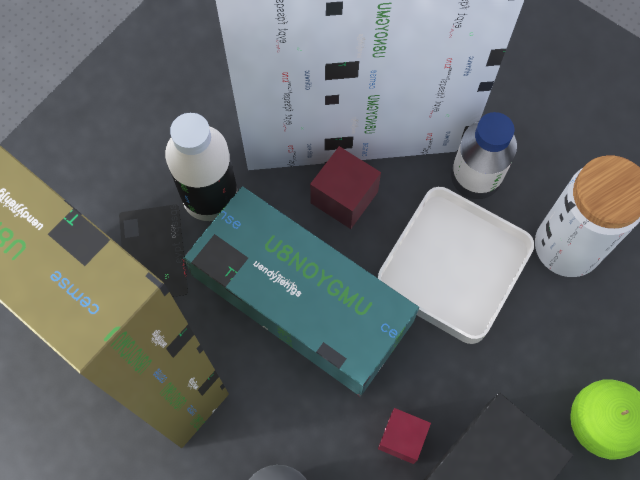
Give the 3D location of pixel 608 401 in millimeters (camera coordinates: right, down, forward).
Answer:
(223, 125, 672)

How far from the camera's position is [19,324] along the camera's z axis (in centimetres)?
75.0

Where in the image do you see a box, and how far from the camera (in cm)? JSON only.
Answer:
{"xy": [301, 290], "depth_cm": 70.7}

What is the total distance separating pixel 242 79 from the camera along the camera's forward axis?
2.119 feet

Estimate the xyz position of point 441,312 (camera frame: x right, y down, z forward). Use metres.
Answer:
(0.105, 0.063, 0.750)

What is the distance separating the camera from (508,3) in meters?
0.587

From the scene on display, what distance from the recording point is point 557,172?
79.8 centimetres

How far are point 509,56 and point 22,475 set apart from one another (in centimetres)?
57.8

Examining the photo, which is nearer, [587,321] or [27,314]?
[27,314]

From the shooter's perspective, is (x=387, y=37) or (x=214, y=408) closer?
(x=387, y=37)

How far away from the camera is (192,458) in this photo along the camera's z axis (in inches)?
28.02

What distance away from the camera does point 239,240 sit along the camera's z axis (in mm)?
722

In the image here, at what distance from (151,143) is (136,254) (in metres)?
0.109

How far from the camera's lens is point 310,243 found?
28.37 inches

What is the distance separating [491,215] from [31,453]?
0.437 metres

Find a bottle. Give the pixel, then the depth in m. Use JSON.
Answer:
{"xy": [200, 166], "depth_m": 0.687}

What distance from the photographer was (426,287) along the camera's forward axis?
757 millimetres

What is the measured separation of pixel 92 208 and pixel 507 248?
374 mm

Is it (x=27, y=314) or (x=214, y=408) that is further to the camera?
(x=214, y=408)
